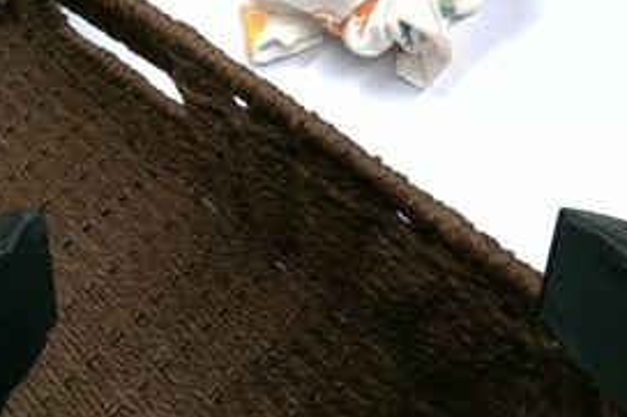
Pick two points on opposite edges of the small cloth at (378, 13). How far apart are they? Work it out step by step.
True size ≈ 12.7 cm
Edge pixels: (240, 13), (464, 13)
Size in the image = 464 − 240 = 224 px
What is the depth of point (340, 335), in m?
0.217
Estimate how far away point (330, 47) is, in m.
0.286
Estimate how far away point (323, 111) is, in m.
0.268
